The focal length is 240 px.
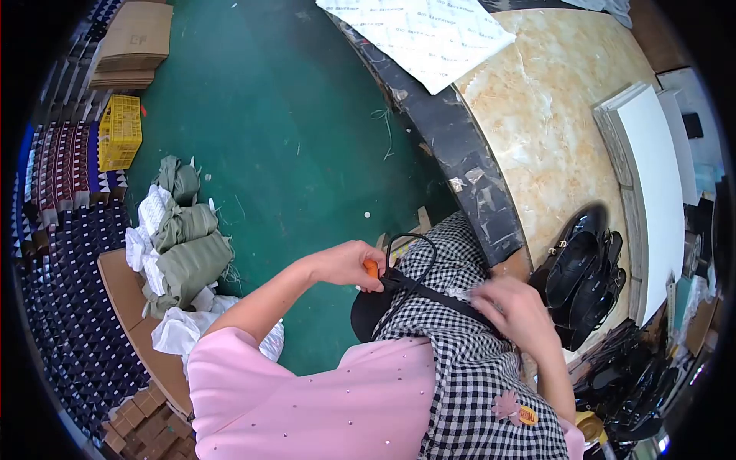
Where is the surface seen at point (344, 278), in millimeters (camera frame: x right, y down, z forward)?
(-40, 62, 338)

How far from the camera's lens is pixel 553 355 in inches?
8.57

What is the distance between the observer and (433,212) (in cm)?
104.7

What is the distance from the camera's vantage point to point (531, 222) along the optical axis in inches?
12.96

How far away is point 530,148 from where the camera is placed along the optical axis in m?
0.302

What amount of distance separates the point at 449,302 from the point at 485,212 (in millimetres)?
157

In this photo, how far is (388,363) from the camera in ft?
0.737

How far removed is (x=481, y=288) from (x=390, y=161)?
2.774 feet

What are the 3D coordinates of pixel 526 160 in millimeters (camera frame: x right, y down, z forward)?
(251, -123, 309)

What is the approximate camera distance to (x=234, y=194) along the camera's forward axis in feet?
3.940

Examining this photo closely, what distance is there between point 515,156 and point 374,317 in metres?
0.358

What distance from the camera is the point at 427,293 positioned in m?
0.369

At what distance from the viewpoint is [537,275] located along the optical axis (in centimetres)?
33.7

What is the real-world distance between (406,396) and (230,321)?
0.237 metres

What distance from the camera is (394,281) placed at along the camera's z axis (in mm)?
375

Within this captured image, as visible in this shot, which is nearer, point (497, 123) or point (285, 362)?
point (497, 123)

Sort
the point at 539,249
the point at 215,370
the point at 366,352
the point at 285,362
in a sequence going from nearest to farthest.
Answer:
the point at 215,370 < the point at 366,352 < the point at 539,249 < the point at 285,362

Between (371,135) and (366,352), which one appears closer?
(366,352)

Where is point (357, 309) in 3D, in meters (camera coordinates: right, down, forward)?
(-0.027, 0.134, 0.412)

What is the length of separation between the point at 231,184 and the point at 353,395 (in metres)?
1.380

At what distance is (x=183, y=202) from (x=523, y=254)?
1915mm

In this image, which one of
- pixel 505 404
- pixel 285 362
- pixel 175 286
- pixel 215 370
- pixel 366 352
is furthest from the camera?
pixel 285 362

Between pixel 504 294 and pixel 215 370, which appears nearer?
pixel 215 370
